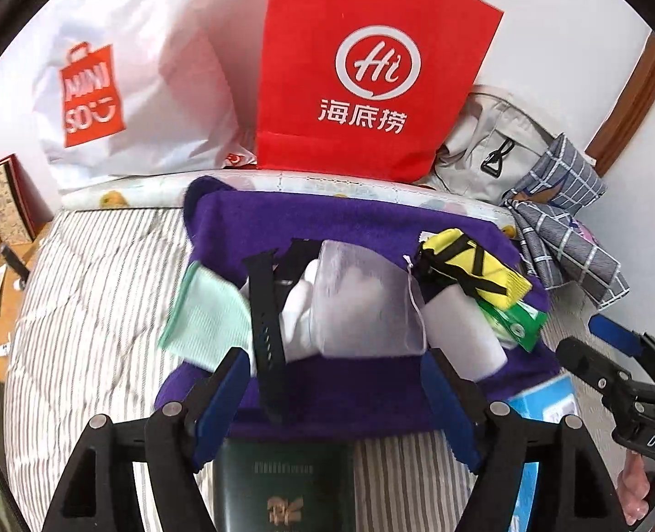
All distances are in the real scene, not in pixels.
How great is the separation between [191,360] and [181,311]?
0.033 metres

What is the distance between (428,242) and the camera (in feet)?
0.844

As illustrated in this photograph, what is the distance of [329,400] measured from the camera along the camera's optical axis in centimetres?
19.6

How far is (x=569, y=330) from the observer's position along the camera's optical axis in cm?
29.9

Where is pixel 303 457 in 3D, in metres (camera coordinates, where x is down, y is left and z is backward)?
(0.101, 0.013, -0.123)

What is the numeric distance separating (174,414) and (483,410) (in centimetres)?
9.2

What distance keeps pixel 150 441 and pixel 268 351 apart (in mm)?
121

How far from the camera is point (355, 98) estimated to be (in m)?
0.256

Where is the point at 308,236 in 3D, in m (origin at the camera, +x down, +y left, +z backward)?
(-0.028, 0.018, -0.268)

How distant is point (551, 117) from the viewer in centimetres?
36.7

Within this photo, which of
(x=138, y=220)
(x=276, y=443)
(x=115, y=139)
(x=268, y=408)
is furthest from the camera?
(x=138, y=220)

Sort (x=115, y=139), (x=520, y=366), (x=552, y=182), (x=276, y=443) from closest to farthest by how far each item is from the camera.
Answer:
(x=276, y=443) < (x=115, y=139) < (x=520, y=366) < (x=552, y=182)

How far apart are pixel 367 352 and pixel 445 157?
0.318m

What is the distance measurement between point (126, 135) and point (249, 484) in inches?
11.35

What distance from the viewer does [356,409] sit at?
19.2 cm

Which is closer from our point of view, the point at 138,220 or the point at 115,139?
the point at 115,139

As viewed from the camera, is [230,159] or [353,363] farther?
[230,159]

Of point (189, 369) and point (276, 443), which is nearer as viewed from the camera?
point (276, 443)

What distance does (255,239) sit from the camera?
0.825 ft

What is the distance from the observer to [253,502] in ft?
0.338

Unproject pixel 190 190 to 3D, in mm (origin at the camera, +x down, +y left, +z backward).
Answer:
(-68, 123, -226)

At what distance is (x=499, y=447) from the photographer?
0.169 ft

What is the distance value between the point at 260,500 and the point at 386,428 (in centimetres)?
9.6
